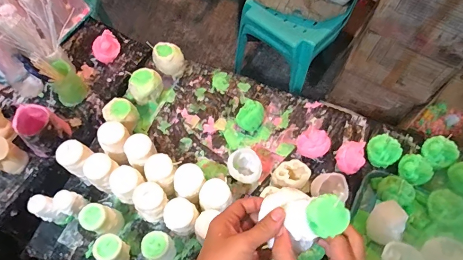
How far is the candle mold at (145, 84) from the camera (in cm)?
83.4
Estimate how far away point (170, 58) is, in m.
0.84
